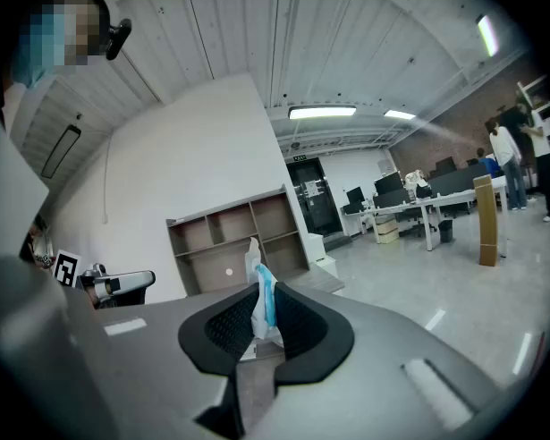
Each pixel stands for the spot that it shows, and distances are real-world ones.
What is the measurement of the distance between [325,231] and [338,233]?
0.402m

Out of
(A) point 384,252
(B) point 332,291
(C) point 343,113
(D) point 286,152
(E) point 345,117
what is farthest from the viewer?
(D) point 286,152

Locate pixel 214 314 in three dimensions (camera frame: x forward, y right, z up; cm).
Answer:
(6.0, -3.2, -5.1)

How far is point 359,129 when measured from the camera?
8.794 ft

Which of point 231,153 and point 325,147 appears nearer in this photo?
point 231,153

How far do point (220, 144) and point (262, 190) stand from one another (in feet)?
1.776

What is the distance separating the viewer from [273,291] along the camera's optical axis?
0.103 meters

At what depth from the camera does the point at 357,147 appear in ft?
11.315

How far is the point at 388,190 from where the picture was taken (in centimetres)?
195.3

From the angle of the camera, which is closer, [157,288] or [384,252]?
[157,288]

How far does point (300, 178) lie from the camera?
379.8 cm

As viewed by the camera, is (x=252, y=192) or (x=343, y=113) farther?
(x=343, y=113)

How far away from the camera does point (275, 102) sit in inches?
67.22

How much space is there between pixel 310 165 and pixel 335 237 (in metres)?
2.246

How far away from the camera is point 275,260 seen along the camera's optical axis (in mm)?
966

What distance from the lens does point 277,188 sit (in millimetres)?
1001

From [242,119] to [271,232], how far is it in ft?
3.374

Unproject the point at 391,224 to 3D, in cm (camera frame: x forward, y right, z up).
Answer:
(226.7, 236.5, -10.5)

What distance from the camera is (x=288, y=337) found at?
0.081m

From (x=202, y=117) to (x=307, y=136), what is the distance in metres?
2.346

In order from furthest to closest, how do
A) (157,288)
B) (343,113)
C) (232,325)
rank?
(343,113)
(157,288)
(232,325)

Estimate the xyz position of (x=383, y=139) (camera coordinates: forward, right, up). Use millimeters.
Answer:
(3461, 3682, 2695)

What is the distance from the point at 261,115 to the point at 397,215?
3300mm
